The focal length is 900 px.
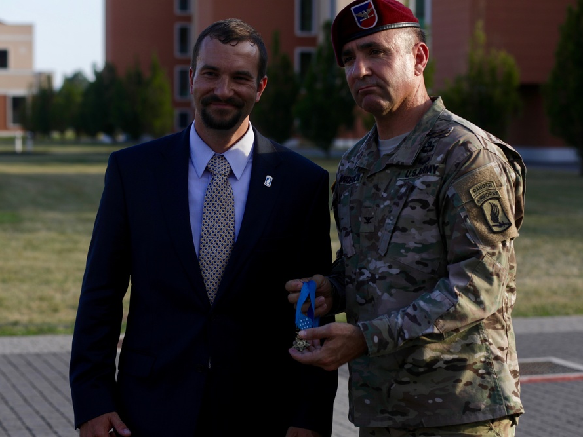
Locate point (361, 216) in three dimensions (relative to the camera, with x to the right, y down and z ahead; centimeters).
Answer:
(22, -1, 290)

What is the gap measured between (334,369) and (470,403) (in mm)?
440

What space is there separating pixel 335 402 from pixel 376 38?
169 inches

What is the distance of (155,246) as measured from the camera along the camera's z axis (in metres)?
3.11

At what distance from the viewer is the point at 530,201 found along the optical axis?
23982mm

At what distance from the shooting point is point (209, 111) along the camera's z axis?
318 cm

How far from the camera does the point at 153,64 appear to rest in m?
59.0

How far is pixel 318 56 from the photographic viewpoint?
41.4 meters

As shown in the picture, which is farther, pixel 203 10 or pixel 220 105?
pixel 203 10

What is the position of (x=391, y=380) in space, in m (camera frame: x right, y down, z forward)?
(0.31, 0.51, 2.80)

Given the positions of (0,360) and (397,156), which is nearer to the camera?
(397,156)

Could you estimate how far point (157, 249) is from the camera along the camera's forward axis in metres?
3.10

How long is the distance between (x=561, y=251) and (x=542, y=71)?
29637 mm

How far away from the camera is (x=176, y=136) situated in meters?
3.39

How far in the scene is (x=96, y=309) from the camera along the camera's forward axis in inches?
123

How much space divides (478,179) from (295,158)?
3.04 feet

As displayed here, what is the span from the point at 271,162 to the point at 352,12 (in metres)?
0.68

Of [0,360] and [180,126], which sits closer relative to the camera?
[0,360]

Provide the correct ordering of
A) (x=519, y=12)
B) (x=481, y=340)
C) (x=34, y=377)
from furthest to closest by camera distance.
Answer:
(x=519, y=12) > (x=34, y=377) > (x=481, y=340)

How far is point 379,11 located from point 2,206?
20.7m

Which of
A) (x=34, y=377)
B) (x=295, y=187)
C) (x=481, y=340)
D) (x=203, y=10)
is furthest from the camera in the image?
(x=203, y=10)

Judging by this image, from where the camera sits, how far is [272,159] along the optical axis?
10.8 feet

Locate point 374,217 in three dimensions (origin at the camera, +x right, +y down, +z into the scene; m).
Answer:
(0.26, 0.00, 2.85)
